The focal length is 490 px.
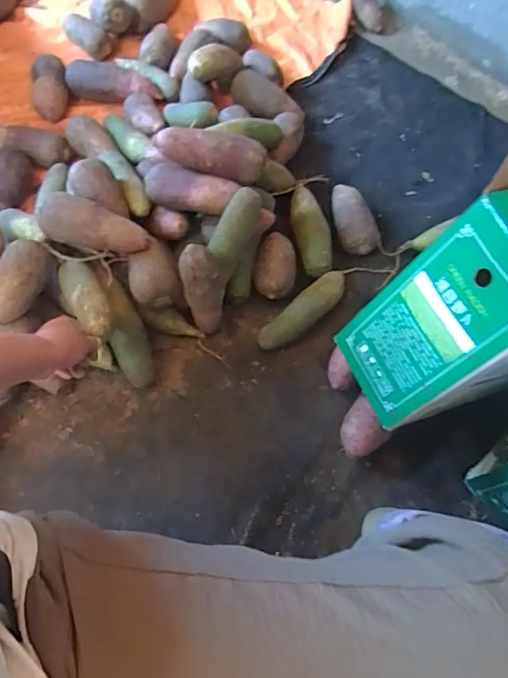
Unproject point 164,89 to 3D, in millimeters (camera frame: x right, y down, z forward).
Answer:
(-187, -523, 1021)

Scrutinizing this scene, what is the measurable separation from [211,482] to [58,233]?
43.2cm

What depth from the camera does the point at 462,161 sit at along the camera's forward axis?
98.5cm

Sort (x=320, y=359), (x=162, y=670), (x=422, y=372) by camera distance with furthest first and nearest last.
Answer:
(x=320, y=359)
(x=422, y=372)
(x=162, y=670)

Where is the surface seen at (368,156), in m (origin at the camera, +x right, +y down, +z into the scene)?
(0.239, -0.380, 1.014)

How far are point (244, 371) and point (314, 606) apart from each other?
1.732 feet

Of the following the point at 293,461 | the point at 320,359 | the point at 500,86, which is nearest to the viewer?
the point at 293,461

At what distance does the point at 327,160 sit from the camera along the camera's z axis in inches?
40.02

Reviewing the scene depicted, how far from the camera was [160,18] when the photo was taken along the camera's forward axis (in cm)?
112.9

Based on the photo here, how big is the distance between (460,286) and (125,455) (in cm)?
52.4

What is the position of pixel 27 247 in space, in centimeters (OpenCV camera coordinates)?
(-32.9, -13.2, 70.5)

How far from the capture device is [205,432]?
75.3 centimetres

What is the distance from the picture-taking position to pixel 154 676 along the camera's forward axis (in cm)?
28.6

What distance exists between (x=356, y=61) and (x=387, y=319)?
82.2cm

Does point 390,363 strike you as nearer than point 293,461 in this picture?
Yes

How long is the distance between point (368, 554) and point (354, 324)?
0.342m

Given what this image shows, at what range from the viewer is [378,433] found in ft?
2.337

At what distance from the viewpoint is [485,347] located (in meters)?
0.482

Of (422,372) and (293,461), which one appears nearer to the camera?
(422,372)

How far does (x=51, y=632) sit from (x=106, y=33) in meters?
1.151

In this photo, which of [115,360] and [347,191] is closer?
[115,360]

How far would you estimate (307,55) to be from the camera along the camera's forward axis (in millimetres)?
1145

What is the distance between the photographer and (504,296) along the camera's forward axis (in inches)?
18.16
